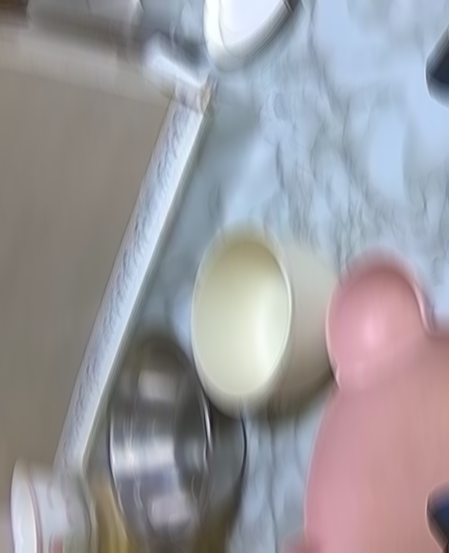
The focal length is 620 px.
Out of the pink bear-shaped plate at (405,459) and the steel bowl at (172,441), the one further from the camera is the steel bowl.
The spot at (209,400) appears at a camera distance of 42.6 cm.
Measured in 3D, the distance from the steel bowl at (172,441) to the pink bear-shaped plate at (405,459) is 25.6 cm.
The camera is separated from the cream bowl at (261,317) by 44.6 cm.
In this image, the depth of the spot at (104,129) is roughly 45.5 cm.
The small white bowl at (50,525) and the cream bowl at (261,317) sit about 28.3 cm from each other.
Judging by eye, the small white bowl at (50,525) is 51.8 cm from the camera.
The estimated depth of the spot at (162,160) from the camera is 49.0 cm.
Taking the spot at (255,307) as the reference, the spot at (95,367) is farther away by 13.1 cm.
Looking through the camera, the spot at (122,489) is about 51.6 cm away.
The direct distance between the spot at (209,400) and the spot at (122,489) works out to 15.7 cm.
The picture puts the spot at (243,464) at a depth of 45.8 cm.
